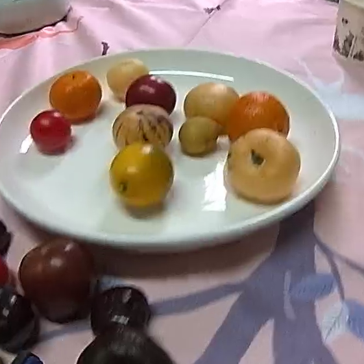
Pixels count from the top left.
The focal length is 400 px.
[request] Need the farther of the small red fruit at 51,131 and the yellow fruit at 141,173 from the camera.
[reply] Of the two, the small red fruit at 51,131 and the yellow fruit at 141,173, the farther is the small red fruit.
[request] Along the viewing direction, how far away is the brown-red fruit at 57,278? No need to be exact.
[reply] The camera depth at the brown-red fruit at 57,278 is 7 inches.
[request] Checking: how far is the white plate at 63,206 from my camera right now? No need to be exact.
[reply] The camera sees the white plate at 63,206 at a depth of 10 inches.
[request] The spot at pixel 210,238 or the tan pear at 261,164: which one is nearer the camera?
[reply] Depth-wise, of the spot at pixel 210,238 and the tan pear at 261,164, the nearer is the spot at pixel 210,238.
[request] I'm trying to tell which is farther from the camera, the spot at pixel 244,275 or the spot at pixel 282,58.
[reply] For the spot at pixel 244,275 versus the spot at pixel 282,58, the deeper object is the spot at pixel 282,58.
[request] Which of the two, the spot at pixel 238,343 or the spot at pixel 307,270, is further from the camera?
[reply] In terms of distance to the camera, between the spot at pixel 238,343 and the spot at pixel 307,270 the larger belongs to the spot at pixel 307,270.
